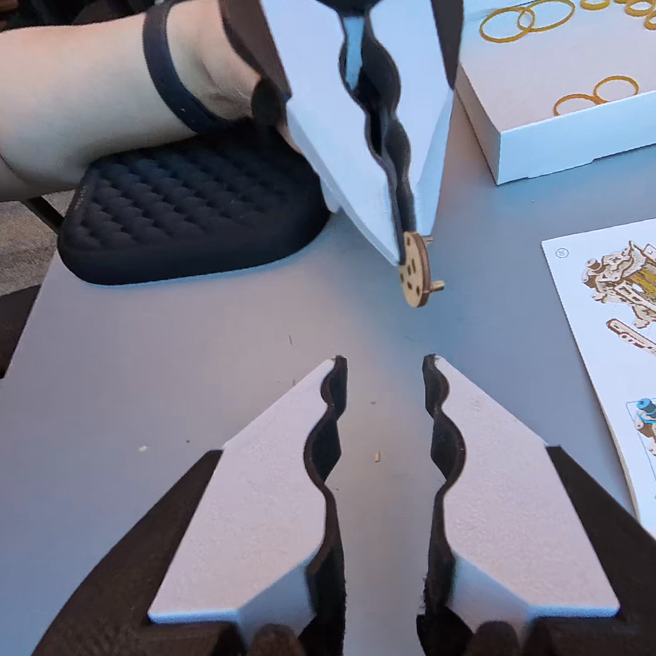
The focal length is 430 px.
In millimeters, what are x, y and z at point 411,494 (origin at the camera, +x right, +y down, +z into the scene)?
(37, 74, 176)

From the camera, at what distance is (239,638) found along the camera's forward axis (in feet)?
0.195

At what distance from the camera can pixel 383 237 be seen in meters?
0.158

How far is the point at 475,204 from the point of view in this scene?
26.1 cm

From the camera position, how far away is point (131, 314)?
29.0 cm

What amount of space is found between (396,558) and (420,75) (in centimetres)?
18.5

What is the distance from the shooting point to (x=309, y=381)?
11.9cm

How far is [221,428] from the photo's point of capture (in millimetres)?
224

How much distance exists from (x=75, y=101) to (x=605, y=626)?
377mm

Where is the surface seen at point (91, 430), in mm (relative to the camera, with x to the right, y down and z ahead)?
(-124, 58, 247)

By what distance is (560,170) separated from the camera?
0.257m

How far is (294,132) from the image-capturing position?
17.1 cm

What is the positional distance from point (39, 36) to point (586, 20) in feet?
1.202

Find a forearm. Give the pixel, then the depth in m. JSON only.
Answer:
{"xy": [62, 108], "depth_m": 0.329}

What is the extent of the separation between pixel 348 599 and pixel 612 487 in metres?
0.118

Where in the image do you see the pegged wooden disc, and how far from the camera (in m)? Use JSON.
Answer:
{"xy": [416, 270], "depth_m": 0.150}
